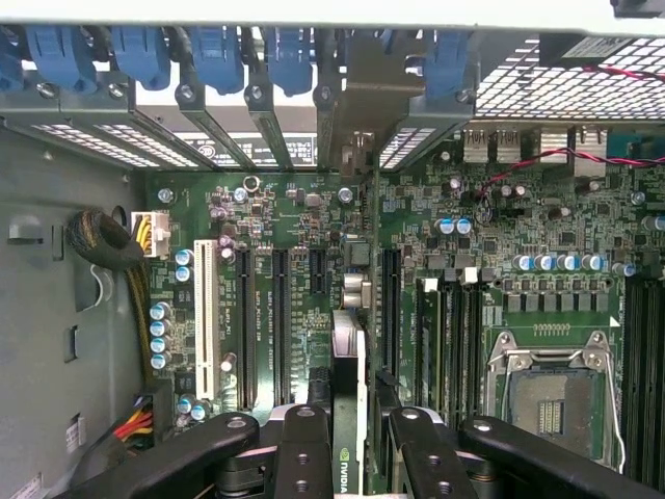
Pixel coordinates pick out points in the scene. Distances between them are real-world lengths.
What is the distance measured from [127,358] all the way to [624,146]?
29.9cm

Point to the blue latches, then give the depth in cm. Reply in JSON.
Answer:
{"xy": [218, 52], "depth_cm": 10.5}

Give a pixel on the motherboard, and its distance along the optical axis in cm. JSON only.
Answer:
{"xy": [499, 229], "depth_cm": 23.4}

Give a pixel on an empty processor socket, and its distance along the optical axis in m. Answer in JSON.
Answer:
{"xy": [556, 400], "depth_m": 0.238}

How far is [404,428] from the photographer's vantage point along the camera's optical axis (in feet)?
0.33

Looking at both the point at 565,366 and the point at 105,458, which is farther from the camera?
the point at 565,366

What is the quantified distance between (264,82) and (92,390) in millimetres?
160

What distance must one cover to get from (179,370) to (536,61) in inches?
8.73

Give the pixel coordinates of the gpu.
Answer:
(349, 353)

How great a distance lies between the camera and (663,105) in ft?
0.57

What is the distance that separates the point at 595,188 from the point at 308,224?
0.523 feet

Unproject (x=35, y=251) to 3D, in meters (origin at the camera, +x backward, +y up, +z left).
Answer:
(-0.150, 0.001, 0.110)

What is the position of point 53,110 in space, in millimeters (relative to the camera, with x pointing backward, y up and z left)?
(-119, 42, 82)

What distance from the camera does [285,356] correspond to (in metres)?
0.23

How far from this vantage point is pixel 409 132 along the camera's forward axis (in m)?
0.14

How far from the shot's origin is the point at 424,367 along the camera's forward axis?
0.770 feet

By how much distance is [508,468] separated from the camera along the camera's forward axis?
3.55 inches

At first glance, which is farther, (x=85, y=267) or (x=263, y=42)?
(x=85, y=267)

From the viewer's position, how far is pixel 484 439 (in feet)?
0.31

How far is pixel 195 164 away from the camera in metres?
0.21
